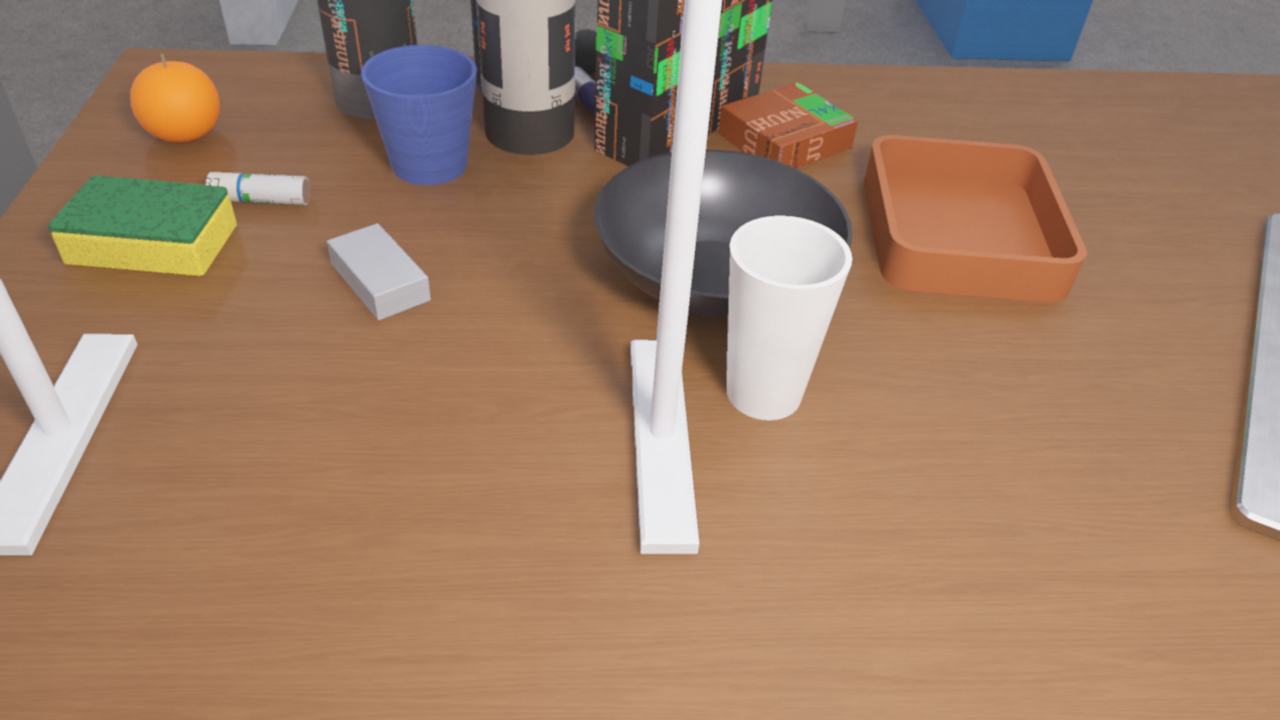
<question>Please report the distance between the lens and the cup at (423, 121).</question>
<answer>around 723 millimeters</answer>
<question>Please report the distance between the lens and the sponge at (144, 225).</question>
<answer>around 657 millimeters</answer>
<question>Please report the distance between the lens and the battery at (263, 188).</question>
<answer>around 726 millimeters</answer>
<question>Please report the distance between the lens and pixel (637, 470).</question>
<answer>around 557 millimeters</answer>
